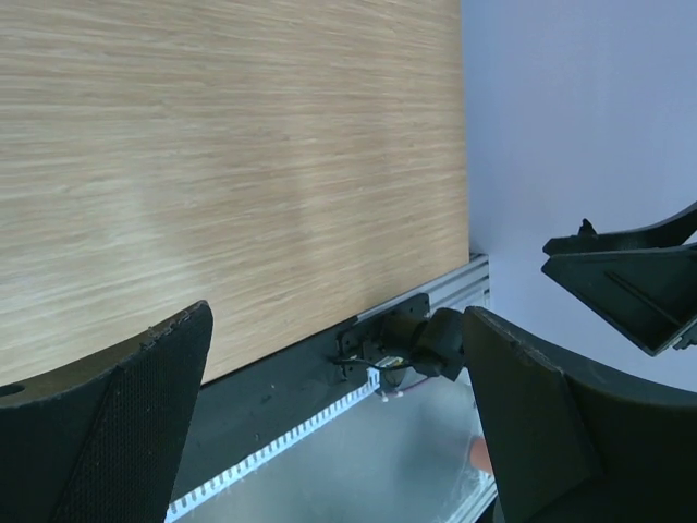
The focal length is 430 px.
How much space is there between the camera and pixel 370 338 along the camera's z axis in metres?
0.620

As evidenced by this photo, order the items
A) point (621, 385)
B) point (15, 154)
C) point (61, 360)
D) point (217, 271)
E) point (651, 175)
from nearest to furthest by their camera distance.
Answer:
1. point (621, 385)
2. point (15, 154)
3. point (61, 360)
4. point (217, 271)
5. point (651, 175)

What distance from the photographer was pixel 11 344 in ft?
1.094

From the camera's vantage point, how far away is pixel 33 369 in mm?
346

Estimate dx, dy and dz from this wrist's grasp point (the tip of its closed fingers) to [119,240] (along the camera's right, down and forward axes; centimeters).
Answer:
(-20.3, -3.9, 23.1)

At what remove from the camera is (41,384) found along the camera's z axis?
0.084 m

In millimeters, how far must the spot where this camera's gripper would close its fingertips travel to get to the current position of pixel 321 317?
416

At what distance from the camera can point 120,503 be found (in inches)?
3.40

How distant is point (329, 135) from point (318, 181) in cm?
6.0

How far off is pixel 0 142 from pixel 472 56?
712 millimetres

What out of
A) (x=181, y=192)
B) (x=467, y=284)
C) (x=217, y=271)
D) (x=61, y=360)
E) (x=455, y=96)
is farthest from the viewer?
(x=467, y=284)

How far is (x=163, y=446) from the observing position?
4.21 inches

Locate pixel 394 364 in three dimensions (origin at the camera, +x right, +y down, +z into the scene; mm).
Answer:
(70, 156, 664)

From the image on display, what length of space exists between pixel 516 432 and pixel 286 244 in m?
0.425

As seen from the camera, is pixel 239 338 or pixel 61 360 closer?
pixel 61 360

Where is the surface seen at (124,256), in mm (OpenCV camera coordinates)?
(-204, -7, 385)

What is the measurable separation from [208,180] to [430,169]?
381 mm

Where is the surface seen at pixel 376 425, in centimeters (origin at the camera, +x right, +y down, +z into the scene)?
(4.1, 24.9, 65.7)

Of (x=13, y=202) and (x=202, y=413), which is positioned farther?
(x=202, y=413)

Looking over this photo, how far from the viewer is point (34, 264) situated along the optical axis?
1.111 ft

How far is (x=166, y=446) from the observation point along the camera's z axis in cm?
10.9

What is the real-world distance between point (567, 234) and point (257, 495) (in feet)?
2.038

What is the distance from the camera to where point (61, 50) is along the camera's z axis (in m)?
0.335

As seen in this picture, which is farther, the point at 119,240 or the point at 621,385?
the point at 119,240

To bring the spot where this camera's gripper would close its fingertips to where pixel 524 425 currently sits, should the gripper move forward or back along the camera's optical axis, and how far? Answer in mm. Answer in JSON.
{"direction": "back", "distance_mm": 49}

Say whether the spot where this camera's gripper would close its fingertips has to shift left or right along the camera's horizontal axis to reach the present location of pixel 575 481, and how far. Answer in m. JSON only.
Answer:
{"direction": "right", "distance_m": 0.045}

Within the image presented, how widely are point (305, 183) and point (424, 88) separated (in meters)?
0.276
